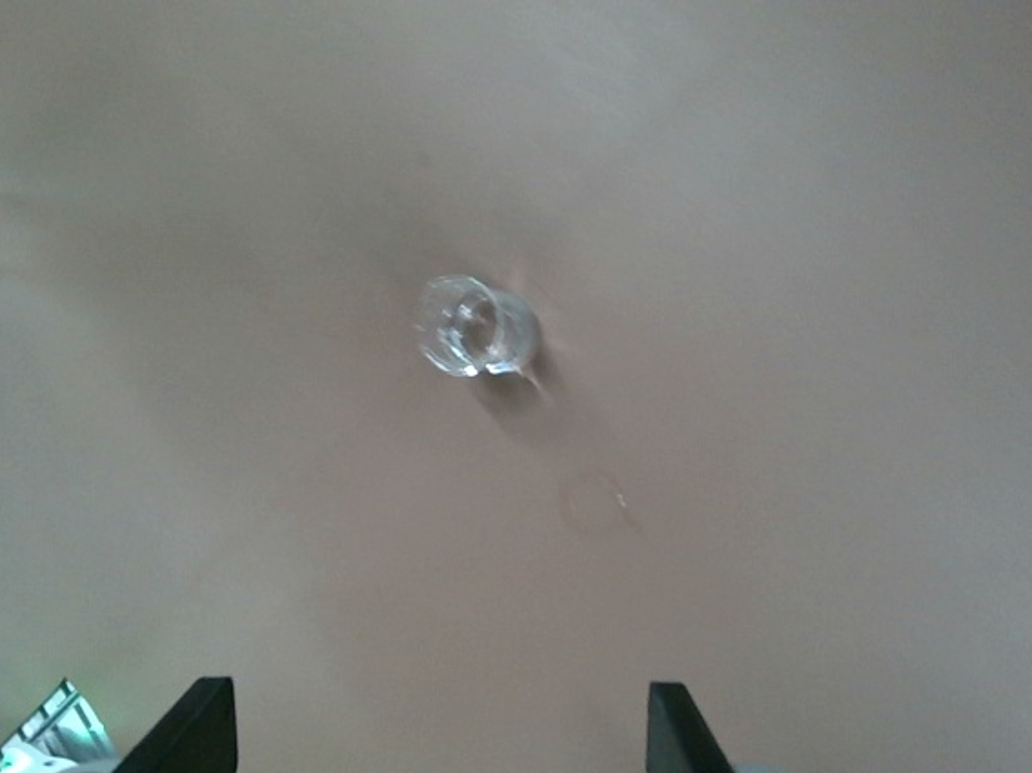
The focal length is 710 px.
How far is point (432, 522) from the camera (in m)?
0.44
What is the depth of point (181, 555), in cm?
52.1
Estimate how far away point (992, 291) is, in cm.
31.5
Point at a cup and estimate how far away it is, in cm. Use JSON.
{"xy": [475, 326], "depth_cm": 41.0}
